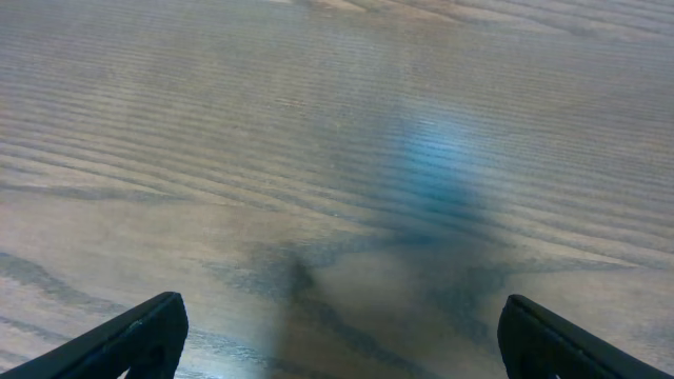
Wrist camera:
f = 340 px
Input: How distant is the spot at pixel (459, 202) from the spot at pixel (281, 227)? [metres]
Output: 0.105
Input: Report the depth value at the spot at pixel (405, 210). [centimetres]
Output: 19.9
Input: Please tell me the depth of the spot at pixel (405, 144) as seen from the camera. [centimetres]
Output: 21.8
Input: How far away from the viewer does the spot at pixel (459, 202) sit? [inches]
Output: 7.9
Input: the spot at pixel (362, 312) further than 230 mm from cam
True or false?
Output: False.
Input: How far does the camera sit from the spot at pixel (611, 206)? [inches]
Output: 7.9
